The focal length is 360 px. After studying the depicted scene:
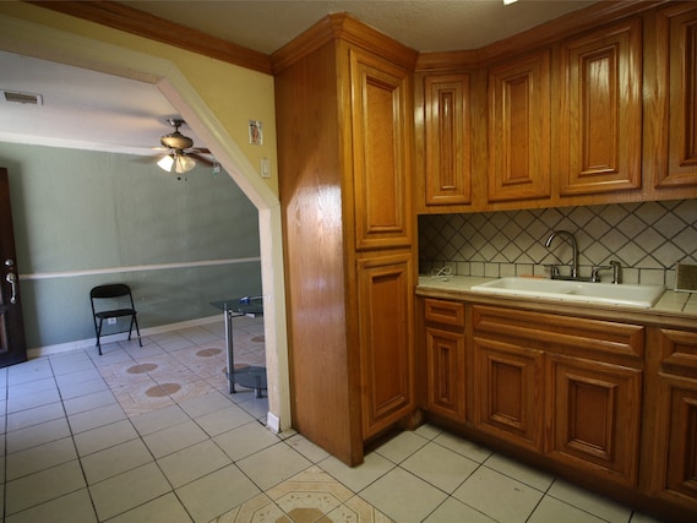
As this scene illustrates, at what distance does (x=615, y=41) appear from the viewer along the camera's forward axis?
5.52 ft

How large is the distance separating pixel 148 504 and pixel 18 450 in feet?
3.87

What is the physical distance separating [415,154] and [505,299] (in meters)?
1.01

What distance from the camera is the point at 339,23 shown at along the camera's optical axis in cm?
174

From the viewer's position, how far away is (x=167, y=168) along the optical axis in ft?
11.5

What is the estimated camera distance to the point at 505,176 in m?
2.08

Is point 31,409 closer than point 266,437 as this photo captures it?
No

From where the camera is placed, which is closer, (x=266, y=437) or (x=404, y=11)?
(x=404, y=11)

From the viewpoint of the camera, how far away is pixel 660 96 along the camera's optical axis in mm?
1601

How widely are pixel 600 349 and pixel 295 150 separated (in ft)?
5.97

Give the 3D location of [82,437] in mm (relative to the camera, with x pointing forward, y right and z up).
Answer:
(2344, -1731, -1148)

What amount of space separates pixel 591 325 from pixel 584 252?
69 cm

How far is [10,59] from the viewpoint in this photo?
85.1 inches

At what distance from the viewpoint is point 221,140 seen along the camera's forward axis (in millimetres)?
1956

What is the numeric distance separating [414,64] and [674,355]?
1.93 m

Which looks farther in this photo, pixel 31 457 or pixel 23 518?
pixel 31 457

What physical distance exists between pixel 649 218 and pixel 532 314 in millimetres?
853

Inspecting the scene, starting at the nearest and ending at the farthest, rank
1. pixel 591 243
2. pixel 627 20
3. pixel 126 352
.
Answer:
pixel 627 20 → pixel 591 243 → pixel 126 352

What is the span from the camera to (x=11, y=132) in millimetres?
3709

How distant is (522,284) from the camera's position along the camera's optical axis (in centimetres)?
231

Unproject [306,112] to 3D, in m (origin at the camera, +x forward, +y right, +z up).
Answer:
(1.98, -0.23, 0.82)

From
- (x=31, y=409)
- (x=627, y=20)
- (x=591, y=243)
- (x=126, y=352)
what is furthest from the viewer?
(x=126, y=352)

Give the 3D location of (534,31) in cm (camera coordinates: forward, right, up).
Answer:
(187, 96, 119)
